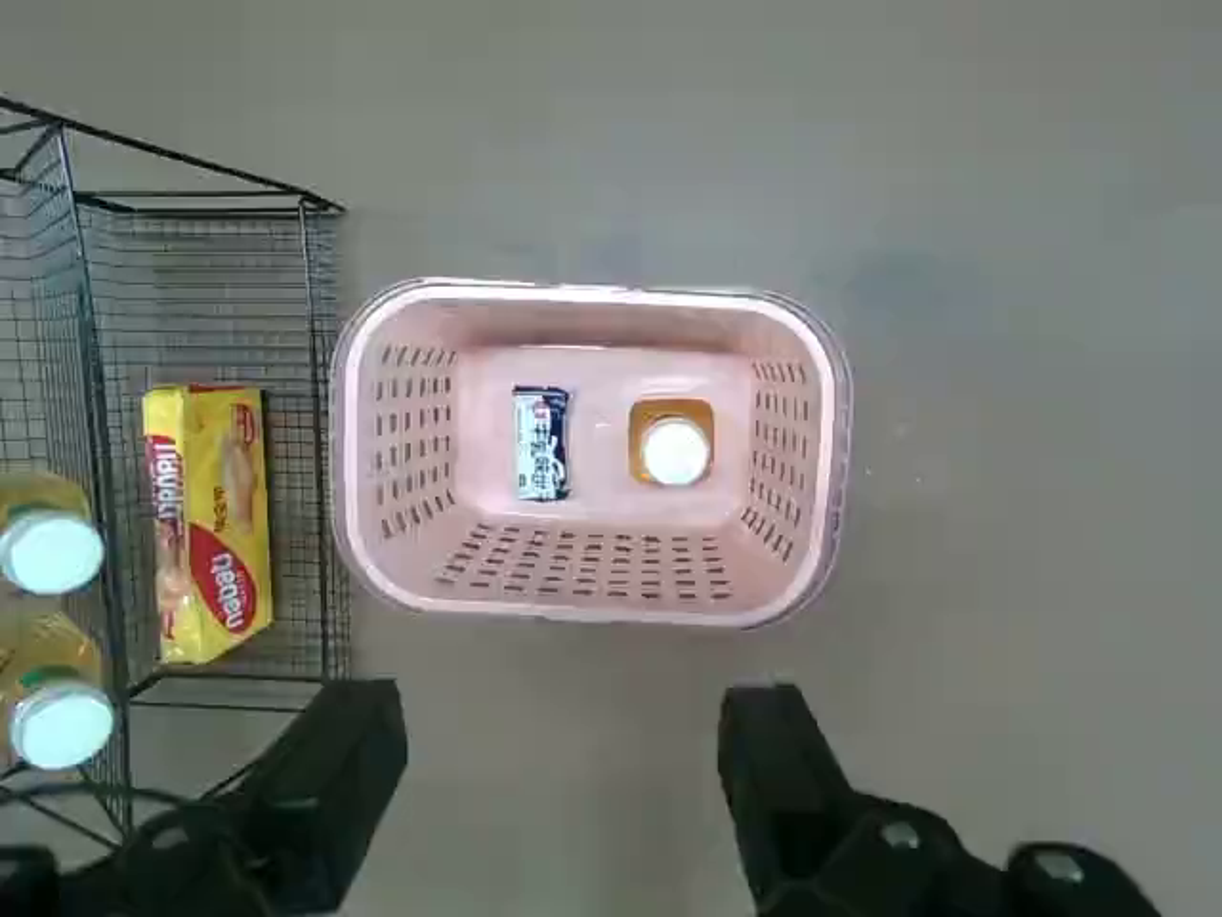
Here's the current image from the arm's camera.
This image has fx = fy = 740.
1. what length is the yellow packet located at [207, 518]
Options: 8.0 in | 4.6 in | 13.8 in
8.0 in
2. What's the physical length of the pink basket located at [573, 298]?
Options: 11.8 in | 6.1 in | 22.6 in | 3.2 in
11.8 in
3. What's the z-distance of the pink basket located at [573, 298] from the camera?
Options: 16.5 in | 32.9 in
16.5 in
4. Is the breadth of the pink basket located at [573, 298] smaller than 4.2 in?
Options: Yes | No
No
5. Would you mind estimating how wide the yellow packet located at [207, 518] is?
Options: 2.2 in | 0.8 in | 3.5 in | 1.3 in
3.5 in
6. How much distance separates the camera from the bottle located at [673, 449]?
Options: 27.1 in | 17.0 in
17.0 in
